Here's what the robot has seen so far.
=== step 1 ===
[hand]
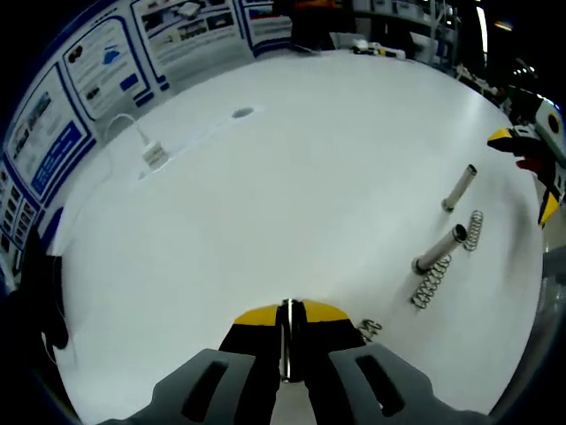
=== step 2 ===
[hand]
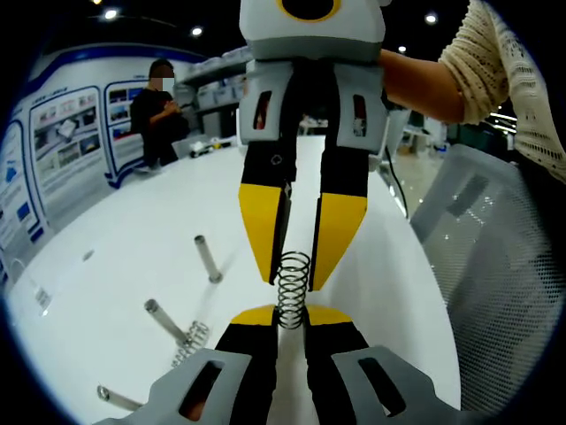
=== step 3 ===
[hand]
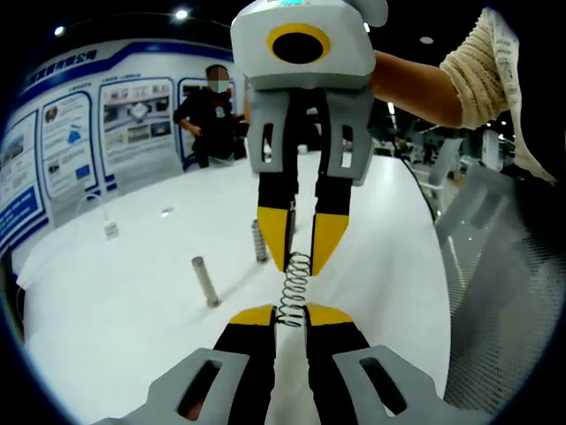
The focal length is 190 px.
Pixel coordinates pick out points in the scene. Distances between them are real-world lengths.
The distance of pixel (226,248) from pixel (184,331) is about 0.147 meters.
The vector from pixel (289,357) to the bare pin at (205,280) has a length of 0.100 meters.
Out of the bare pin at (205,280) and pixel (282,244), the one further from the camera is the bare pin at (205,280).
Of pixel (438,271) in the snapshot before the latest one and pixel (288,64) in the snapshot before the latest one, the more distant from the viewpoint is pixel (438,271) in the snapshot before the latest one.
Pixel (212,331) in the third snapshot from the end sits 0.116 meters from the camera.
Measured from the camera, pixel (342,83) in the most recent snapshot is 0.086 meters away.
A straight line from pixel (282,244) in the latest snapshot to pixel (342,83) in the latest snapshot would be 0.107 meters long.
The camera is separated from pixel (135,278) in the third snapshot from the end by 0.146 meters.
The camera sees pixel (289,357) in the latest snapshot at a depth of 0.119 meters.
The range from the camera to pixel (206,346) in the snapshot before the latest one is 0.123 meters.
